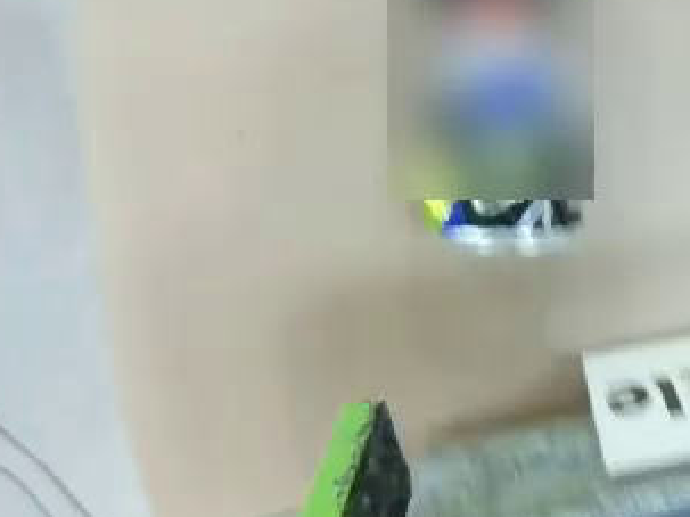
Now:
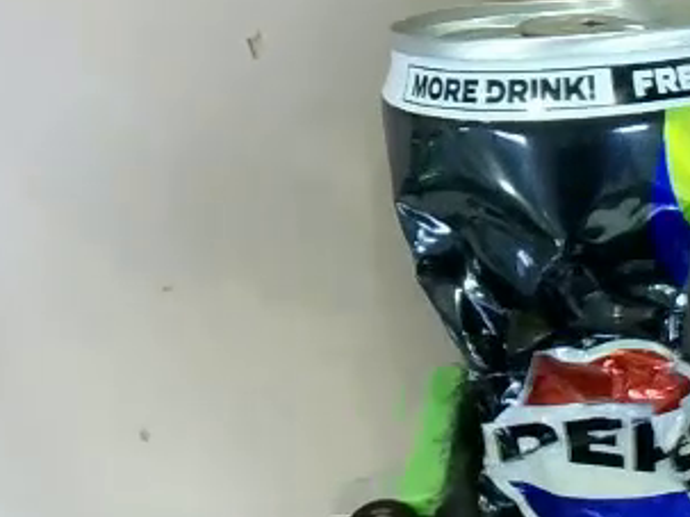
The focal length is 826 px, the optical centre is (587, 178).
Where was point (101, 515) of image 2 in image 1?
[190, 202]
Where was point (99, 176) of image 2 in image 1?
out of view
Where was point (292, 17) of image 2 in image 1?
out of view
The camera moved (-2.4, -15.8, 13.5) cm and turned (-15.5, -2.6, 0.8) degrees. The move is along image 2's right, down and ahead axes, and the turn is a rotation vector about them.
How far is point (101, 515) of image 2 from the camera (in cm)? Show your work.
Match in image 1: (190, 202)
Lens distortion: too large to triangulate
Estimated depth ≈ 17.2 cm
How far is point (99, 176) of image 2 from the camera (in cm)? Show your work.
Match in image 1: out of view, so can't triangulate
Estimated depth ≈ 14.6 cm
